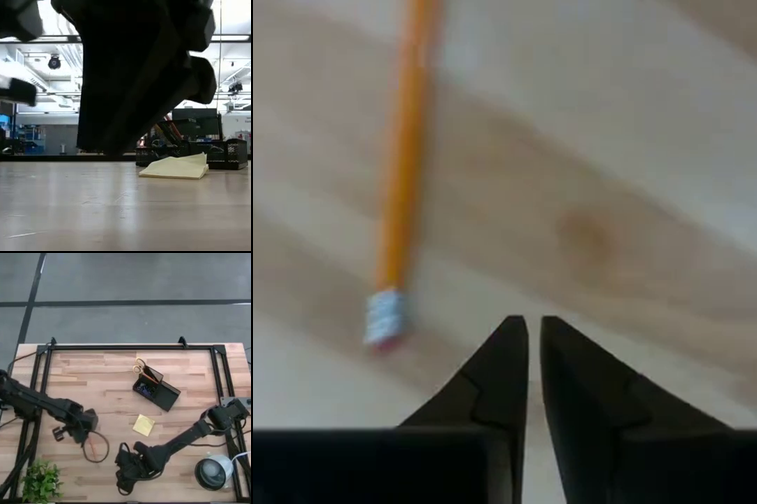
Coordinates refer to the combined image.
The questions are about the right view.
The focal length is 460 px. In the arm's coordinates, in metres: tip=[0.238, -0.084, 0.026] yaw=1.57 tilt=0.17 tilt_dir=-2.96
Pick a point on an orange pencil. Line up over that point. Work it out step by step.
Orange pencil: pixel (401, 182)
Going straight down, the gripper lands at: (529, 304)
Gap right in the picture ~ -0.036 m
Gap up in the picture ~ 0.036 m
Picture right, in the arm's axes = (cos(yaw), sin(yaw)) = (cos(1.57), sin(1.57)) = (0.001, 1.000)
Picture up, in the arm's axes = (-sin(yaw), cos(yaw)) = (-1.000, 0.001)
Move = gap right * picture right + gap up * picture up = -0.036 * (0.001, 1.000) + 0.036 * (-1.000, 0.001) = (-0.036, -0.036) m
Target = tip + move = (0.238, -0.084) + (-0.036, -0.036) = (0.202, -0.120) m
Distance to move = sqrt((-0.036)**2 + (-0.036)**2) = 0.051 m
Lined up already (within 0.02 m)? 0.051 >= 0.02, so no
